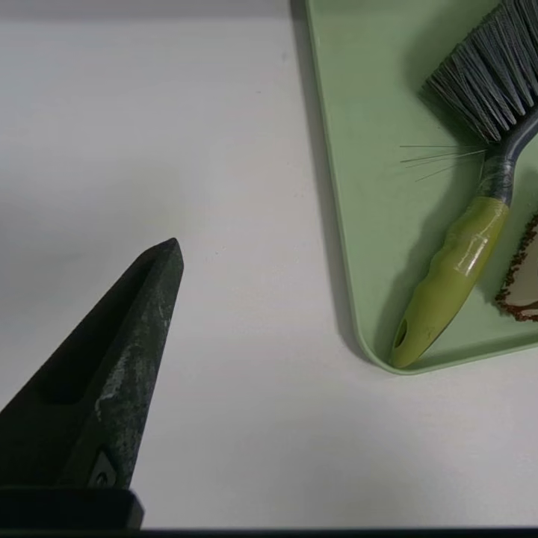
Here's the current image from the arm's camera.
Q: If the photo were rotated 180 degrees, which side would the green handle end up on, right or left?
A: left
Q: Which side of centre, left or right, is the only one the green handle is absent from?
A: left
